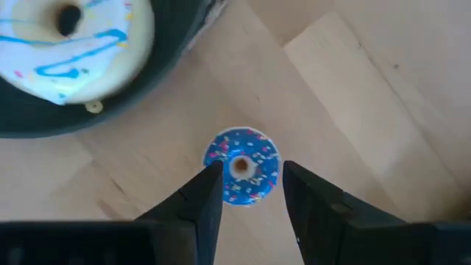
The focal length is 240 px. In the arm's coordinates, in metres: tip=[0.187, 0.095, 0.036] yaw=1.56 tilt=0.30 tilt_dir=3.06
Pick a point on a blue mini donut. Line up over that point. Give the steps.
Blue mini donut: pixel (241, 165)
Spot straight below the gripper: (252, 158)
Offset right in the image ≈ -0.006 m
Offset up in the image ≈ -0.005 m
Image right, in the arm's axes = (cos(yaw), sin(yaw)) = (cos(1.56), sin(1.56)) = (0.011, 1.000)
Image up, in the arm's axes = (-sin(yaw), cos(yaw)) = (-1.000, 0.011)
Move = offset right * image right + offset up * image up = -0.006 * (0.011, 1.000) + (-0.005) * (-1.000, 0.011) = (0.005, -0.006) m
New position = tip + move = (0.187, 0.095) + (0.005, -0.006) = (0.192, 0.089) m
Length of the move = sqrt(0.005^2 + (-0.006)^2) = 0.008 m
Already lined up (within 0.02 m)? 0.008 < 0.02, so yes
